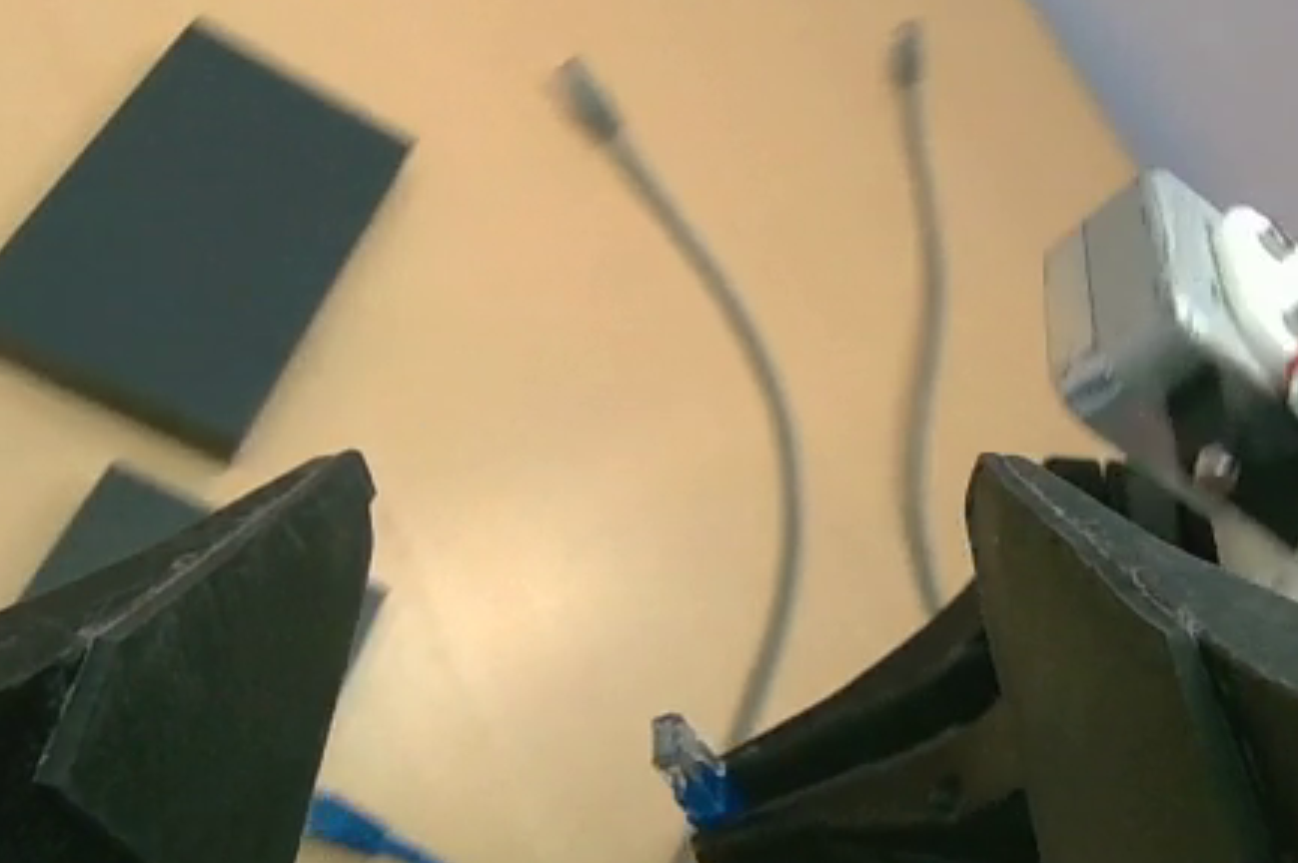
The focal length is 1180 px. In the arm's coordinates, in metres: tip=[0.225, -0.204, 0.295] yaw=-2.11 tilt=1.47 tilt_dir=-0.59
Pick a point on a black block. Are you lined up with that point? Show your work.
Black block: pixel (163, 280)
Going straight down, the gripper lands at: (270, 834)
Gap right in the picture ≈ -0.073 m
Gap up in the picture ≈ 0.164 m
Picture right, in the arm's axes = (cos(yaw), sin(yaw)) = (cos(-2.11), sin(-2.11)) = (-0.513, -0.858)
Picture up, in the arm's axes = (-sin(yaw), cos(yaw)) = (0.858, -0.513)
Move = gap right × picture right + gap up × picture up = -0.073 × (-0.513, -0.858) + 0.164 × (0.858, -0.513) = (0.178, -0.021) m
New position = tip + move = (0.225, -0.204) + (0.178, -0.021) = (0.403, -0.225) m
Length of the move = √(0.178² + (-0.021)²) = 0.179 m
Lined up (within 0.02 m)? 0.179 ≥ 0.02, so no
